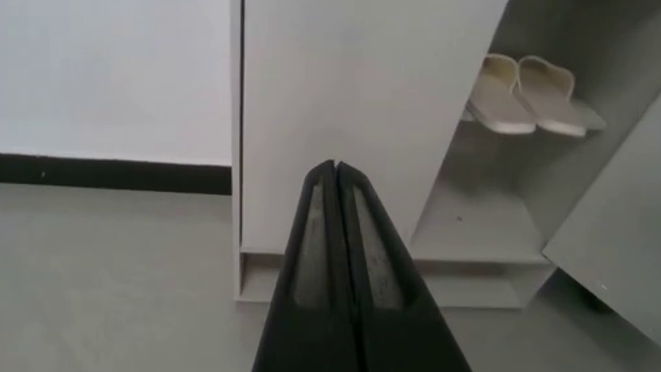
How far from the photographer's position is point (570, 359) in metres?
0.836

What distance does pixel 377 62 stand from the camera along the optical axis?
0.485m

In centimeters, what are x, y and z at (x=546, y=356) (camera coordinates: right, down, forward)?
(40.8, 32.5, 83.2)

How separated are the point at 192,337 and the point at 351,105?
1.638 ft

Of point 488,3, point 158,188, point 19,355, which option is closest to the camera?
point 488,3

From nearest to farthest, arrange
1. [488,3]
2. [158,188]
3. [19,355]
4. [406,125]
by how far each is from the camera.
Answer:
[488,3] < [406,125] < [19,355] < [158,188]

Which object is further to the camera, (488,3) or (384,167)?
(384,167)

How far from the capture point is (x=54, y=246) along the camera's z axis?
0.818 metres

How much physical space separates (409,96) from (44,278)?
737 millimetres

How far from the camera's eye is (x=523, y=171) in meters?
0.907

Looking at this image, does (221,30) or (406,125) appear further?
(221,30)

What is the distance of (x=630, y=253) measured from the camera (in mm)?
677

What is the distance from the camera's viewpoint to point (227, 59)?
793 mm

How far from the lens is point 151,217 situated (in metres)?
0.902

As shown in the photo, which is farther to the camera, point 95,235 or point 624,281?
point 95,235

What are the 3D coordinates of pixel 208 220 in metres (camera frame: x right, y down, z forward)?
(-0.270, 0.075, 0.920)

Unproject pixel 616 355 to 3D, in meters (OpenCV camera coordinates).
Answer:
(0.556, 0.331, 0.859)

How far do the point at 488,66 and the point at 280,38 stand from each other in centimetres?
39.7

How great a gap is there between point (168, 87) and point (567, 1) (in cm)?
74.6

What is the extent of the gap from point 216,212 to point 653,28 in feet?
2.688

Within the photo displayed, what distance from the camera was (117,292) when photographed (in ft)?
2.520

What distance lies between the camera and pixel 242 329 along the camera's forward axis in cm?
75.8

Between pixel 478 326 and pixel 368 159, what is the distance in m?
0.477
